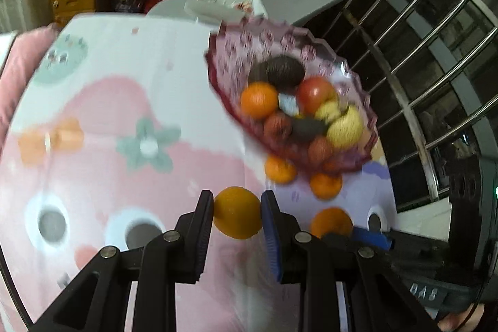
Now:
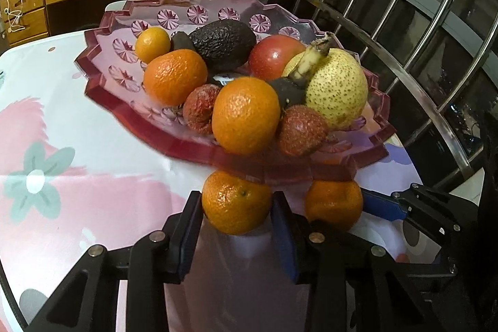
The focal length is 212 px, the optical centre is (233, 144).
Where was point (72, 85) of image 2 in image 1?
[168, 74]
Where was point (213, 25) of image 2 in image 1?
[279, 59]
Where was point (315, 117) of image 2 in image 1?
[329, 145]
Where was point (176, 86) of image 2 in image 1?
[263, 110]
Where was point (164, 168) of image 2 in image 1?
[241, 151]
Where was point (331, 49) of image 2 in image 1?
[348, 108]
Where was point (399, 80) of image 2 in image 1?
[402, 112]
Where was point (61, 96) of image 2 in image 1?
[159, 82]
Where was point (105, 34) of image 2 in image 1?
[214, 56]
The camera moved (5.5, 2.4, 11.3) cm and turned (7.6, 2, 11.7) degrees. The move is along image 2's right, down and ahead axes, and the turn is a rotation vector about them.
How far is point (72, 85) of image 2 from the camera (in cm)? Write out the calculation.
Match in image 1: (168, 74)
Lens distortion: too large to triangulate
Estimated depth: about 17.1 cm
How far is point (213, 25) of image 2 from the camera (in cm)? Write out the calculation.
Match in image 1: (279, 59)
Lens distortion: too large to triangulate
Estimated depth: about 18.9 cm
